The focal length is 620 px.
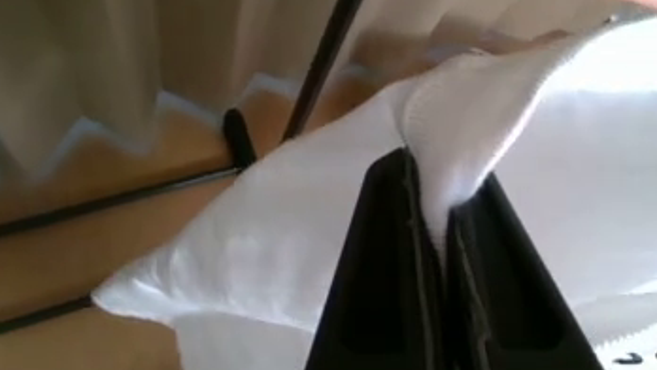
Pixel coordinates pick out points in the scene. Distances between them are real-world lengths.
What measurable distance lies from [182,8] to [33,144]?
0.39m

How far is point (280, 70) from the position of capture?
1.25 m

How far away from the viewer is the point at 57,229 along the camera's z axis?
3.735 feet

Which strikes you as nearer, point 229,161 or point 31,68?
point 31,68

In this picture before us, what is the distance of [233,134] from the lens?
4.095ft

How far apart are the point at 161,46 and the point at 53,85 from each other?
17.6cm

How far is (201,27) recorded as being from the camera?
958 mm

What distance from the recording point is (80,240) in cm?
113.9

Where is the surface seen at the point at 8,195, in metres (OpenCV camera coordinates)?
(-0.568, 0.019, 1.142)

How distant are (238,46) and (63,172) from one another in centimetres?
43.1

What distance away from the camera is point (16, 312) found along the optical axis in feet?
3.52

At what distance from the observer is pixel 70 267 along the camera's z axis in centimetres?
111.9

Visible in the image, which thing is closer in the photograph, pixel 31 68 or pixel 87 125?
pixel 31 68

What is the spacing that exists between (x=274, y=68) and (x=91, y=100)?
355 millimetres

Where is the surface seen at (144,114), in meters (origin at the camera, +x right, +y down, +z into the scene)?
(-0.327, -0.126, 1.132)

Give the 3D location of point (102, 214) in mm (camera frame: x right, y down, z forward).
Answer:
(-412, 54, 1165)

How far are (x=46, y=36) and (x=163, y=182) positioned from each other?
15.62 inches

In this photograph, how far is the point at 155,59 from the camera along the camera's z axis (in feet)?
3.38

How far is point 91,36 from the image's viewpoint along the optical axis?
849mm

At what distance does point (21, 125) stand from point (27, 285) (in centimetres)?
28.1
